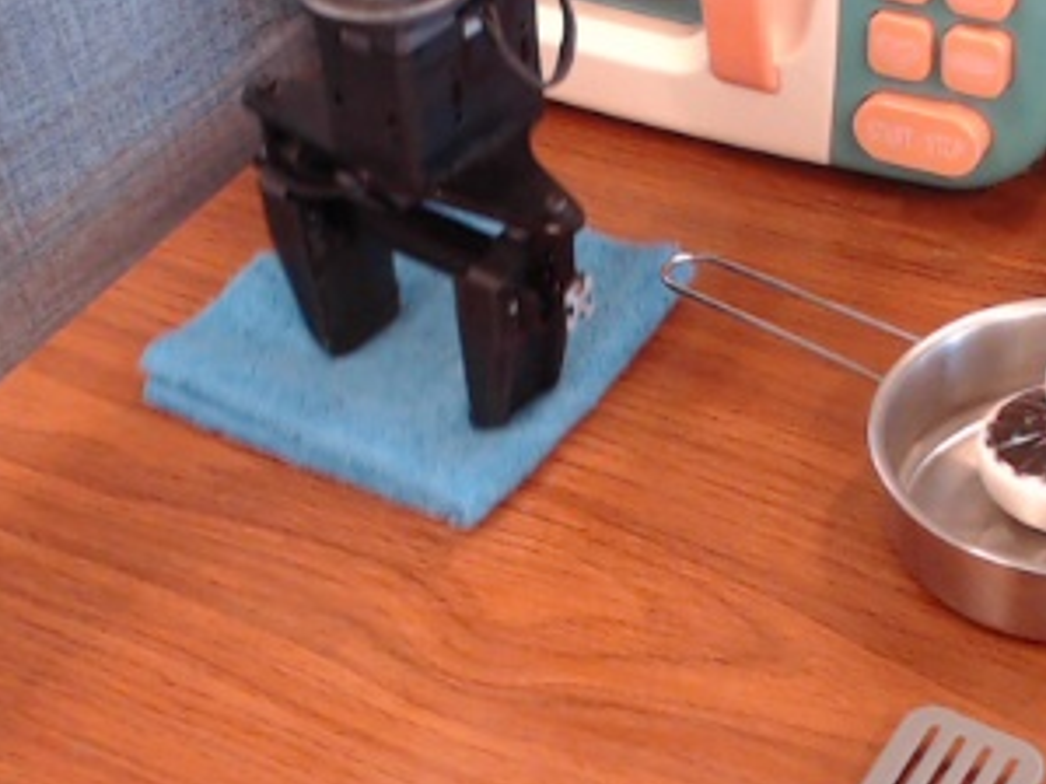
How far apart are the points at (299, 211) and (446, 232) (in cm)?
4.0
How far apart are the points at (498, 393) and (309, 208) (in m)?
0.069
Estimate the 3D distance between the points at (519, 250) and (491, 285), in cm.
1.1
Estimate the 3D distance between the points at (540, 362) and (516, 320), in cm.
2.9
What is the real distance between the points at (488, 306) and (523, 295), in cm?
0.9
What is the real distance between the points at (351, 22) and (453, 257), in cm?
5.9
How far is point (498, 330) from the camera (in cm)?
50.0
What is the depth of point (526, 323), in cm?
50.6
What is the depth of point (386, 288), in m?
0.560
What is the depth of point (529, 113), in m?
0.518
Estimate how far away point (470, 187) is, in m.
0.493
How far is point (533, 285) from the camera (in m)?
0.497
